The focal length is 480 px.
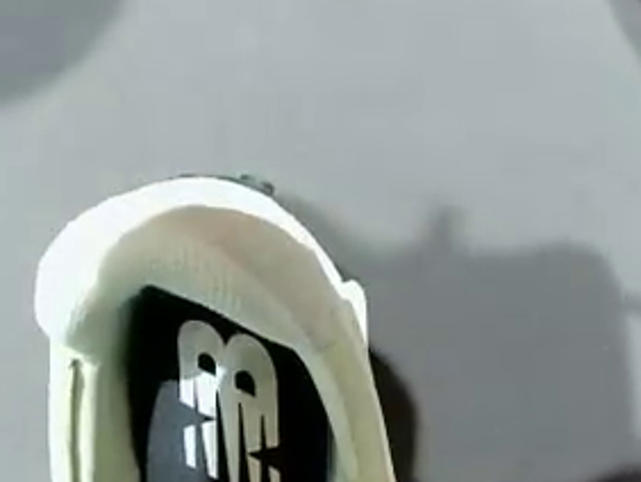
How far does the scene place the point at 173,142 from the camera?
0.632 feet

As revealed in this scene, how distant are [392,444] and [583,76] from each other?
8.36 inches

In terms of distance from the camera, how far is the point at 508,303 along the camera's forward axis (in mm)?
190

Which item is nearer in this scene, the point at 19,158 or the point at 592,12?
the point at 19,158

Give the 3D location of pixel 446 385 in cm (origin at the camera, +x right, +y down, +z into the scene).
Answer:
(5.1, 5.5, 18.1)

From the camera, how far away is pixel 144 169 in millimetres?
189

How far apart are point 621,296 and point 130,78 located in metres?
0.246

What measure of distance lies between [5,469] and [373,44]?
251mm

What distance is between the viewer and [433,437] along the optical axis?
0.176 m

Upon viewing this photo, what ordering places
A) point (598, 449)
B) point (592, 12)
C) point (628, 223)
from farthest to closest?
point (592, 12)
point (628, 223)
point (598, 449)

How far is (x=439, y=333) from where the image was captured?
0.185 m

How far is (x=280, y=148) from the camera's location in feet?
0.642

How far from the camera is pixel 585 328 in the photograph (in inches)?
7.56

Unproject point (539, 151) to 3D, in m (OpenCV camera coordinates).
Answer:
(0.102, -0.046, 0.208)

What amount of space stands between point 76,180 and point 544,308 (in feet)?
0.677

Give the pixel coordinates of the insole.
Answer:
[223,410]

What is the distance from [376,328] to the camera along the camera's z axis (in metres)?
0.183
